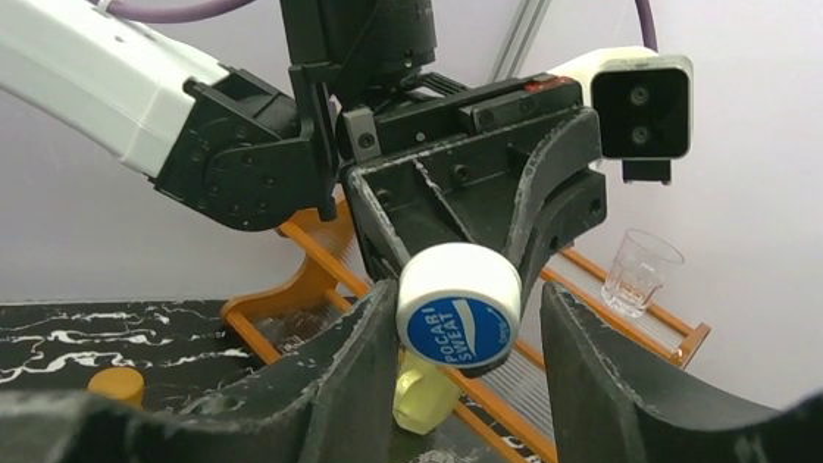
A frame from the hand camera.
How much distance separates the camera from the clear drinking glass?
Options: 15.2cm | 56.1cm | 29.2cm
56.1cm
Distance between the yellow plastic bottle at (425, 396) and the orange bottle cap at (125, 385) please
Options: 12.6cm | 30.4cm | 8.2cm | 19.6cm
30.4cm
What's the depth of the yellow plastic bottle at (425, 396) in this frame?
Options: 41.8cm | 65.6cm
65.6cm
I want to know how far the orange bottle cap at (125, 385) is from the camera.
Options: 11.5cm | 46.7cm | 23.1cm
46.7cm
